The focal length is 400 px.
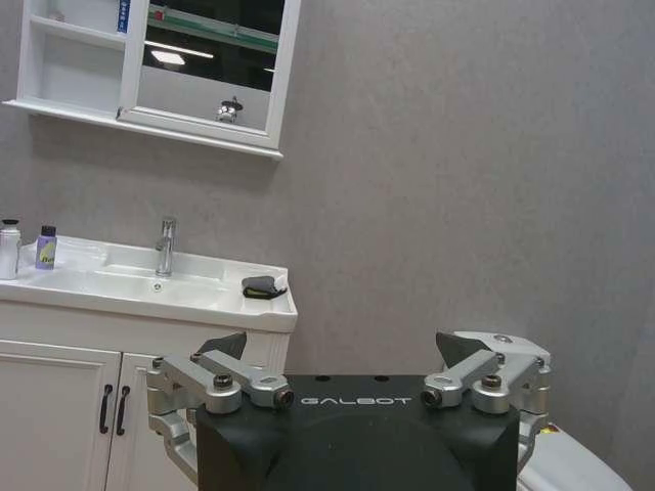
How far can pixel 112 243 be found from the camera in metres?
1.299

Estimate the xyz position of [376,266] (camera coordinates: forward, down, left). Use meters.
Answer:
(1.463, 0.069, -0.202)

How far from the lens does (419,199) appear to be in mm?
1451

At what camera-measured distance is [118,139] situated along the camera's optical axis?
1260 millimetres

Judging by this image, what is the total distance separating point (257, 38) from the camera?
3.941 ft

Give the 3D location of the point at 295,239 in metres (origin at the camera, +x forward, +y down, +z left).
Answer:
(1.402, -0.028, 0.092)

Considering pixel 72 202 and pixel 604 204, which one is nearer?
pixel 72 202

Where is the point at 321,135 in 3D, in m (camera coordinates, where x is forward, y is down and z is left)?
(1.364, -0.387, -0.002)

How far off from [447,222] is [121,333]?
1136 millimetres

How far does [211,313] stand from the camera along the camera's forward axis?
904mm

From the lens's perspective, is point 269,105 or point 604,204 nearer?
point 269,105

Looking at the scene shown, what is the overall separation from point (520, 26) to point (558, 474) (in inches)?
60.05

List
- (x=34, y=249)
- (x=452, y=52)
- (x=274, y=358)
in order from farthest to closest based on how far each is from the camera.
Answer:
(x=452, y=52)
(x=34, y=249)
(x=274, y=358)

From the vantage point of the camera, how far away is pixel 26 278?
1004mm

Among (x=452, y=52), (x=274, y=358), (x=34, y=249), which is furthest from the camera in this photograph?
(x=452, y=52)

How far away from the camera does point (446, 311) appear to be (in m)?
1.533

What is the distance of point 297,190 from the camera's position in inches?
54.22

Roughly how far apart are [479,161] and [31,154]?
4.977 feet

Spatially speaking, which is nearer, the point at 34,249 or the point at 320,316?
the point at 34,249

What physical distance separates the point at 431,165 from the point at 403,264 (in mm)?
378

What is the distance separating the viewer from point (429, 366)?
1.558 meters

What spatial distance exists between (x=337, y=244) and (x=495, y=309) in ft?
2.296

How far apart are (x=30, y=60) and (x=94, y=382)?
92.7cm
